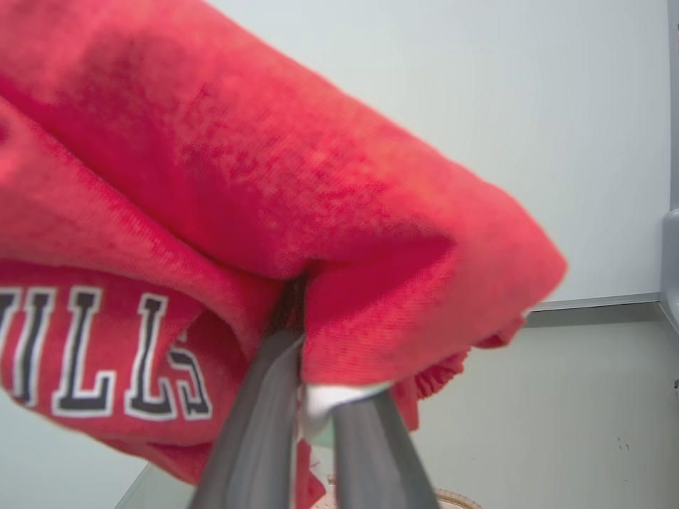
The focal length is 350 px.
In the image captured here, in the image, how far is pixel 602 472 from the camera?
499 mm

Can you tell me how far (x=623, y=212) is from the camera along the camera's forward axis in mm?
597

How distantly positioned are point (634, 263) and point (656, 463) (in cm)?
31.2

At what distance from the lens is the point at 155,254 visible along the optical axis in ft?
0.268

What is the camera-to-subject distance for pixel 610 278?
65.7 centimetres

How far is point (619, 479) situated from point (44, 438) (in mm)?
871

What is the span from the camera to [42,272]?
3.13 inches

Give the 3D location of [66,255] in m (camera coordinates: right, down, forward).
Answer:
(-0.065, 0.000, 0.076)

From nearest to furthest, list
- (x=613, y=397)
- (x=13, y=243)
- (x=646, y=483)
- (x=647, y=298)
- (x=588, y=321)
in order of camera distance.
1. (x=13, y=243)
2. (x=646, y=483)
3. (x=613, y=397)
4. (x=647, y=298)
5. (x=588, y=321)

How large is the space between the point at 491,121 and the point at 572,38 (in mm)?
144

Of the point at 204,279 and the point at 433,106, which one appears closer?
the point at 204,279

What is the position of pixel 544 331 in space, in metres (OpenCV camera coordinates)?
(0.416, 0.158, 0.749)

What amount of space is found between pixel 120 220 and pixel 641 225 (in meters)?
0.752

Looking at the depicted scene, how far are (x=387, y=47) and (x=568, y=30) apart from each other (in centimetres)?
25.1

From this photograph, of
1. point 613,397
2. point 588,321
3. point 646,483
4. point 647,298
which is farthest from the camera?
point 588,321

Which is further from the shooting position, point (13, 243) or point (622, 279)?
point (622, 279)

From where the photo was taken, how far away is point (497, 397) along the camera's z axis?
0.653m

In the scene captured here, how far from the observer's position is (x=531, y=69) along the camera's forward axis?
1.754 ft

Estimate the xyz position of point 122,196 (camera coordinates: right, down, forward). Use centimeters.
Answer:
(-5.4, -1.5, 8.1)

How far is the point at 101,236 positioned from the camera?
0.250 ft

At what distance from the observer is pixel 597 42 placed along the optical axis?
498 mm

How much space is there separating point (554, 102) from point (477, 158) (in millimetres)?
130

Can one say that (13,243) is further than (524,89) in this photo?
No
